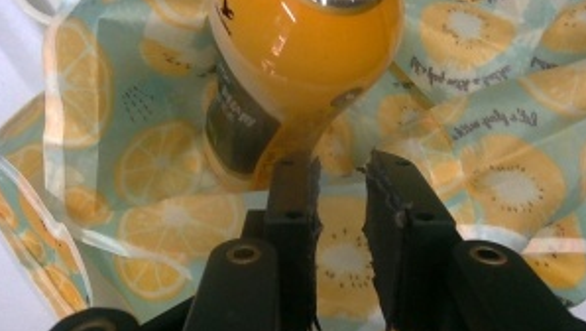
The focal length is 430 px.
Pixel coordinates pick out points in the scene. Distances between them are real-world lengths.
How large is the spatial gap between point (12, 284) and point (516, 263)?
20.7cm

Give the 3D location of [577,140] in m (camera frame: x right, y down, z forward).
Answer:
(0.120, -0.010, 0.178)

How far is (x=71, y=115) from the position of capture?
170 mm

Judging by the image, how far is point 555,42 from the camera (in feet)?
0.693

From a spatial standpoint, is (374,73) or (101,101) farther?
(101,101)

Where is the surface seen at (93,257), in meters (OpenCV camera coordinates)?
(-0.080, 0.037, 0.171)

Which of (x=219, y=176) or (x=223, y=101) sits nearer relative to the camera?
(x=223, y=101)

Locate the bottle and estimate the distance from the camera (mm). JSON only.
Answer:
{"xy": [305, 42], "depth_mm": 116}

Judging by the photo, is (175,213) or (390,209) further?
(175,213)

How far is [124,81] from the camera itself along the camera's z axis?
17.6cm

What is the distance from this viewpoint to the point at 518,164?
0.576 ft

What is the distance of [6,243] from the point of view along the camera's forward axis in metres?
0.196

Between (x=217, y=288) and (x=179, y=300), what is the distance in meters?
0.115

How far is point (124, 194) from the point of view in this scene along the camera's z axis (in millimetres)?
200

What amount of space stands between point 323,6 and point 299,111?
36 millimetres

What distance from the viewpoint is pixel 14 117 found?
0.173 metres

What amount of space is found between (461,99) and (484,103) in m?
0.011

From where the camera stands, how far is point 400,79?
0.252 m

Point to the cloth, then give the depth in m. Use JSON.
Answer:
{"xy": [514, 81], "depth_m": 0.188}
